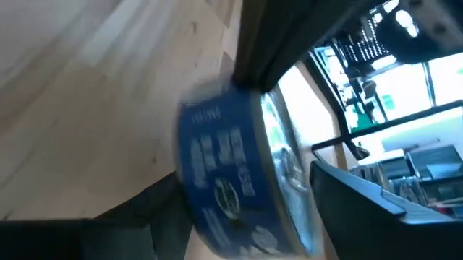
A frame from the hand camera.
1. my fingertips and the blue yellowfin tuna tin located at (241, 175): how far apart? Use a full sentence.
The blue yellowfin tuna tin located at (241, 175) sits 1.5in from the gripper's fingertips.
